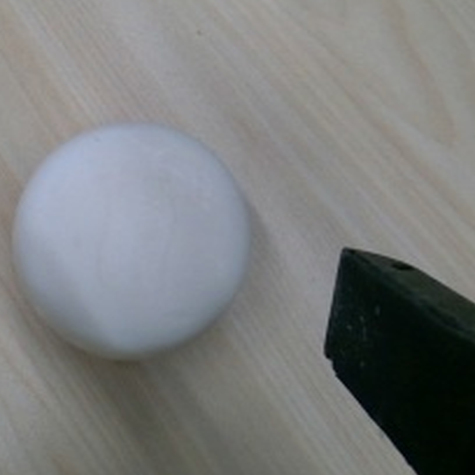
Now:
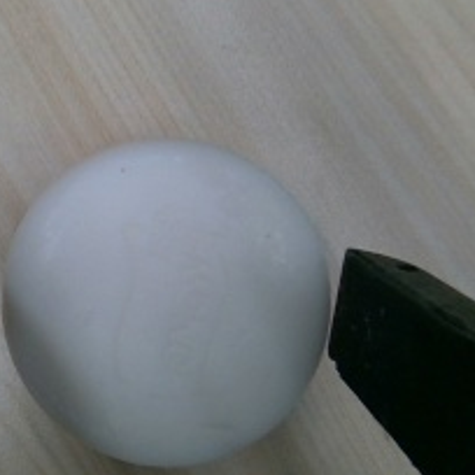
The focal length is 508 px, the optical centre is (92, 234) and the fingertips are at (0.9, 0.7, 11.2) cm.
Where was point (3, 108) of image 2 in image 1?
[0, 114]
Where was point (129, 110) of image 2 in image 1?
[97, 116]
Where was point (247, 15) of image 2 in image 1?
[182, 50]
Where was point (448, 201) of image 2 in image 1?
[341, 176]
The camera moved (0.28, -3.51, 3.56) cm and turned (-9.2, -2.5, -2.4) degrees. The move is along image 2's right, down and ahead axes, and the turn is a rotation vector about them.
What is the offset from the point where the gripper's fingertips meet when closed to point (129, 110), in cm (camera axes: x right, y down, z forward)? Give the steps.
In image 1: (97, 116)
Lens distortion: small
With the camera's turn undone = (97, 116) rotated by (9.2, 2.5, 2.4) degrees = (127, 26)
Shift in y = 26 − 110 = -84 px
Pixels from centre = 26 − 234 = -208 px
Depth = (focal length × move down − pixels from centre × move ahead) ÷ shift = (508 × (-3.51) − (-208) × 3.56) ÷ (-84) = (-1783.08 − (-740.48)) ÷ (-84) = -1042.6 ÷ (-84) = 12.4 cm
Right of the camera = (x − centre x) × depth ÷ focal length = (129 − 92) × 12.4 ÷ 508 = 0.9 cm
Down from the camera = (y − centre y) × depth ÷ focal length = (110 − 234) × 12.4 ÷ 508 = -3.0 cm
From the fingertips = (right, down, depth) − fingertips = (0.9, -3.0, 12.4) − (0.9, 0.7, 11.2) = (0.0, -3.7, 1.2) cm
Between the fingers? no
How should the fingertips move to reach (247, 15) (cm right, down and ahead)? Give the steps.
In image 1: (182, 50)
Lens distortion: small
With the camera's turn undone = (182, 50) rotated by (9.2, 2.5, 2.4) degrees = (223, -46)
Shift in y = -46 − 15 = -61 px
Pixels from centre = -46 − 234 = -280 px
Depth = (focal length × move down − pixels from centre × move ahead) ÷ shift = (508 × (-3.51) − (-280) × 3.56) ÷ (-61) = (-1783.08 − (-996.8)) ÷ (-61) = -786.28 ÷ (-61) = 12.9 cm
Right of the camera = (x − centre x) × depth ÷ focal length = (247 − 92) × 12.9 ÷ 508 = 3.9 cm
Down from the camera = (y − centre y) × depth ÷ focal length = (15 − 234) × 12.9 ÷ 508 = -5.6 cm
From the fingertips = (right, down, depth) − fingertips = (3.9, -5.6, 12.9) − (0.9, 0.7, 11.2) = (3.0, -6.3, 1.7) cm
Between the fingers? no
